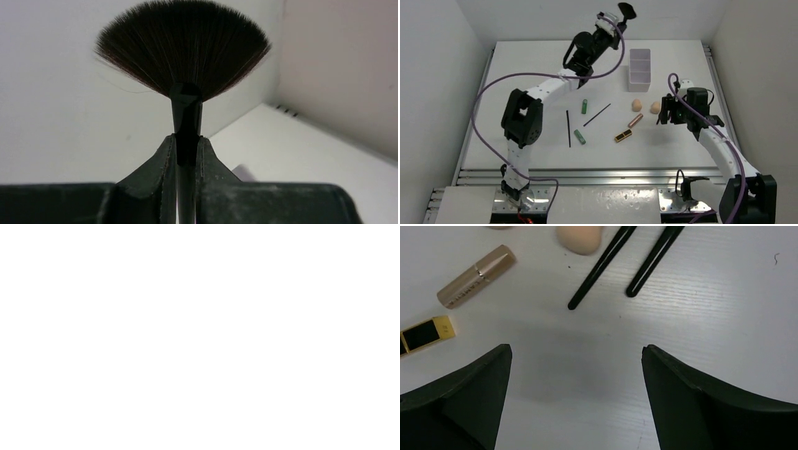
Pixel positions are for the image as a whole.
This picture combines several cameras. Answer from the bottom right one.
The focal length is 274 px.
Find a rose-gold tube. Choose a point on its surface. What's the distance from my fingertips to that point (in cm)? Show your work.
Where the fingertips would meet: at (575, 350), depth ≈ 14.9 cm
Rose-gold tube: at (477, 277), depth ≈ 24.8 cm
Ahead = object depth − fingertip depth = 24.8 − 14.9 = 9.9 cm
Right of the fingertips ≈ -9.2 cm
Down from the fingertips ≈ -5.3 cm
Total distance = √(ahead² + right² + down²) = √(9.9² + (-9.2)² + (-5.3)²) = 14.5 cm
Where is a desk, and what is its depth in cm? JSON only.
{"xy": [729, 314], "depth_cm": 24.4}
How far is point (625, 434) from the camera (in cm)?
25.9
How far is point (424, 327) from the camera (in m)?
0.252
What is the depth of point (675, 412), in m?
0.100
